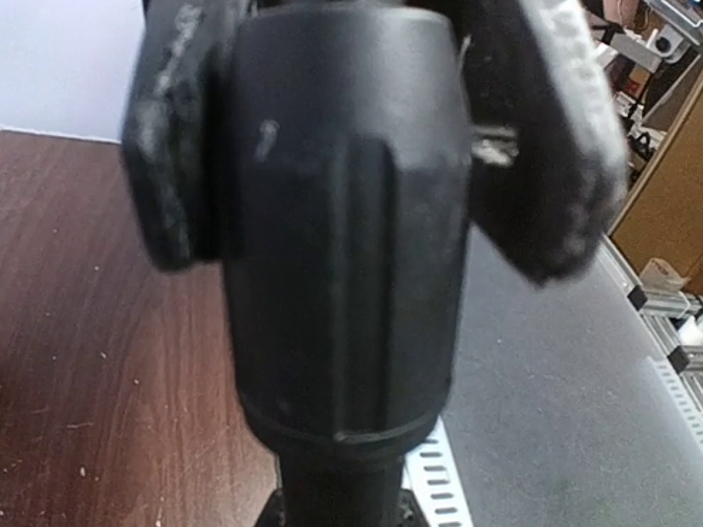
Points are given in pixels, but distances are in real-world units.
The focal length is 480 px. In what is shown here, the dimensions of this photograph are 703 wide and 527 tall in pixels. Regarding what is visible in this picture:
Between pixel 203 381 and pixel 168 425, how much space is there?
43mm

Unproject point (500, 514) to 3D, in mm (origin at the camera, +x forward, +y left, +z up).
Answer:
(297, -107, -178)

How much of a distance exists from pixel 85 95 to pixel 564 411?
640 mm

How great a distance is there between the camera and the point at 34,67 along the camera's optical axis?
469 millimetres

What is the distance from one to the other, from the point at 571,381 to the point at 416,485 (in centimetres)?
21.8

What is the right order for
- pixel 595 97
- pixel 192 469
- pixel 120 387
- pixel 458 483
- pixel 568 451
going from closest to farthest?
pixel 595 97, pixel 192 469, pixel 120 387, pixel 458 483, pixel 568 451

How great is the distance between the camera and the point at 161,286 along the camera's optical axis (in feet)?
1.189

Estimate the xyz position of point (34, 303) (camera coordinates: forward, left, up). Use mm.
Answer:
(305, 238, -30)

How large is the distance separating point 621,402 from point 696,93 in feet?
8.135

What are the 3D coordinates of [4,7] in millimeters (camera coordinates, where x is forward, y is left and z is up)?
(409, 410, 306)

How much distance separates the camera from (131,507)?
229 mm

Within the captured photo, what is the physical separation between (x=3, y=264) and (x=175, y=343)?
6.46 inches

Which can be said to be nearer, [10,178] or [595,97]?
[595,97]

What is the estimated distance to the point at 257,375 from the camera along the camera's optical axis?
53 millimetres

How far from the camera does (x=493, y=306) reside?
0.479 m

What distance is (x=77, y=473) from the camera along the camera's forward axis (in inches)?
9.07

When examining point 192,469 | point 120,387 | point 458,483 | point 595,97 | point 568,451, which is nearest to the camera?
point 595,97

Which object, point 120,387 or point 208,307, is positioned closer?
point 120,387

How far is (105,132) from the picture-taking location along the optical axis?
0.547 metres

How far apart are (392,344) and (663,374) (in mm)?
596

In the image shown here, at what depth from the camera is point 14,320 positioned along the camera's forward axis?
287mm

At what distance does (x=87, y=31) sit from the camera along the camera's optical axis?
0.461 meters

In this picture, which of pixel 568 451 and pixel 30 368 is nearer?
pixel 30 368
